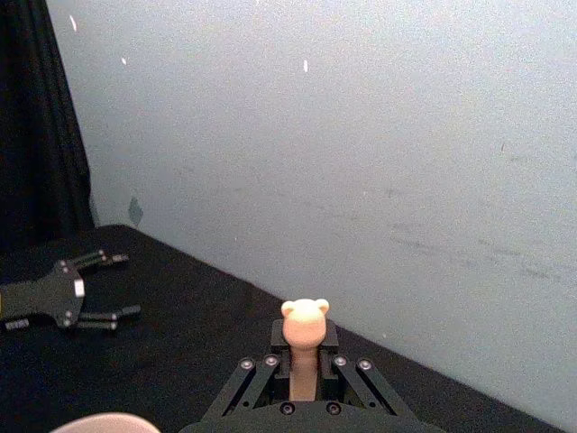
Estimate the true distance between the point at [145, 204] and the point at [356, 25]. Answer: 23.3 inches
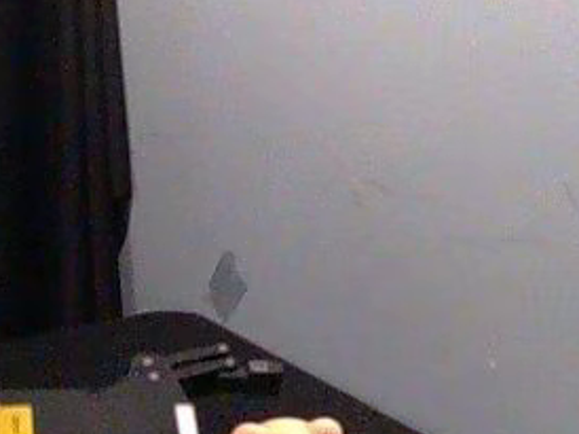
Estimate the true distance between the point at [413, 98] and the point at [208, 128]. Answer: 11.1 inches
